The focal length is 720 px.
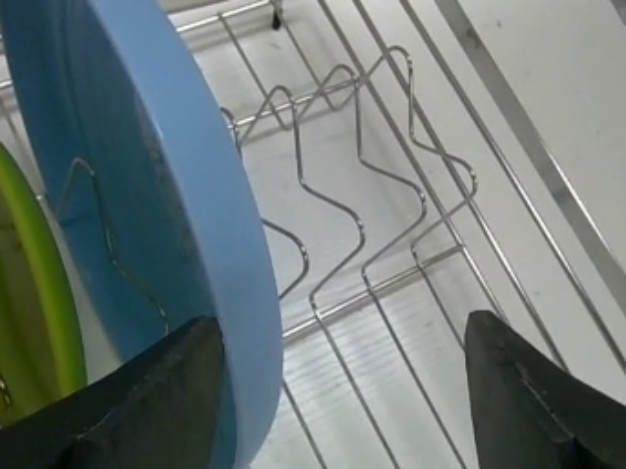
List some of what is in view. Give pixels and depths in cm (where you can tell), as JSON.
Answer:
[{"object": "blue plate", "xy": [137, 157]}, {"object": "lime green plate", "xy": [0, 249], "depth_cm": 30.4}, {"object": "rack", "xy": [484, 84]}]

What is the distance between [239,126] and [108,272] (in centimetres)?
11.3

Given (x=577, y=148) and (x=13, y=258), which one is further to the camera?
(x=577, y=148)

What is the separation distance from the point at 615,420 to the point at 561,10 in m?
0.44

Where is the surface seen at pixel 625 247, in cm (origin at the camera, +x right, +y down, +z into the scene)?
(18.7, 0.8, 42.0)

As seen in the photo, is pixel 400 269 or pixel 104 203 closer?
pixel 104 203

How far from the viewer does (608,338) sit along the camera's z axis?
0.38 metres

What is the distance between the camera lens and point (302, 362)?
1.187ft

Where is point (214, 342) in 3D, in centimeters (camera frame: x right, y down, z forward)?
(-1.9, 2.1, 14.3)

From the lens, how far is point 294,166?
395mm

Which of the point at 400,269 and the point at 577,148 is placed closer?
the point at 400,269

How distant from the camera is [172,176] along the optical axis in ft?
0.56

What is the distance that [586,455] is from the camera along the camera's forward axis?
71mm

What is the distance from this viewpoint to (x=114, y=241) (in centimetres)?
31.9

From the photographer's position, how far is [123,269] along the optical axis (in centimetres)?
31.2

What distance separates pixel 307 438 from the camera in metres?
0.35

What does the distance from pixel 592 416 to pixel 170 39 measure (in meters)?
0.14

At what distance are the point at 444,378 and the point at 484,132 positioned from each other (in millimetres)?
132
